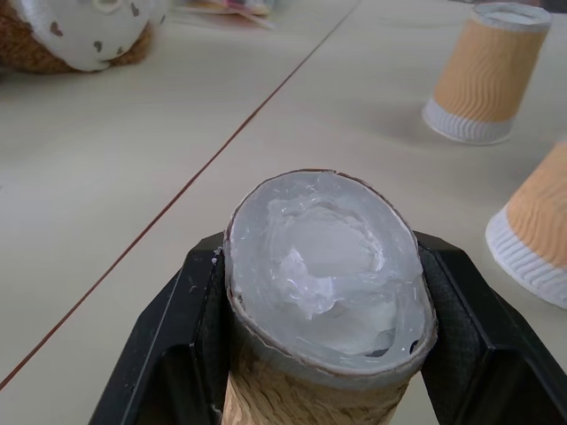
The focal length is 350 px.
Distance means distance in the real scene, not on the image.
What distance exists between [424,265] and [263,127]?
0.216 metres

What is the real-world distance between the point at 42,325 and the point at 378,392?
15.6 cm

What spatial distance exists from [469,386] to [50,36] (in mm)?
352

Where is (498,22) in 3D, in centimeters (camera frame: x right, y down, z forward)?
(14.0, -12.5, 22.7)

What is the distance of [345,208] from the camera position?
0.087m

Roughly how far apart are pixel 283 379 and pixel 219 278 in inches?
0.91

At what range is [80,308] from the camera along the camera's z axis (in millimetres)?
161

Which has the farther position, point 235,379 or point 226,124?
point 226,124

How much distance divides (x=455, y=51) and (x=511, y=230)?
0.481 ft

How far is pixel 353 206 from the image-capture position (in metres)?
0.088

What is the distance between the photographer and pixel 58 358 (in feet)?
0.477

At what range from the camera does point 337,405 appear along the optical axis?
0.065 m

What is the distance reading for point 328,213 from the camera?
0.283 ft

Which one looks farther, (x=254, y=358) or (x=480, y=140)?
(x=480, y=140)

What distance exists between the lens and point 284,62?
36.6 centimetres

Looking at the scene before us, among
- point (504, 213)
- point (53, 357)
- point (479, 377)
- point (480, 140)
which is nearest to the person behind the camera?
point (479, 377)

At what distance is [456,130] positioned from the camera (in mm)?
270

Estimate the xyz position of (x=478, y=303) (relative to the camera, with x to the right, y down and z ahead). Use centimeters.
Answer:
(3.6, 1.7, 6.4)

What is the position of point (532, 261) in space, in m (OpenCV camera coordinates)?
(0.125, 0.025, 0.176)

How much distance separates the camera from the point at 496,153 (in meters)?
0.261

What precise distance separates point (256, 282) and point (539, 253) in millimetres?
168

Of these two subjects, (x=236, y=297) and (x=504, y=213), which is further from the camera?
(x=504, y=213)

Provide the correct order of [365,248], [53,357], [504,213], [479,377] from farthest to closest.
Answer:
[504,213] → [53,357] → [365,248] → [479,377]
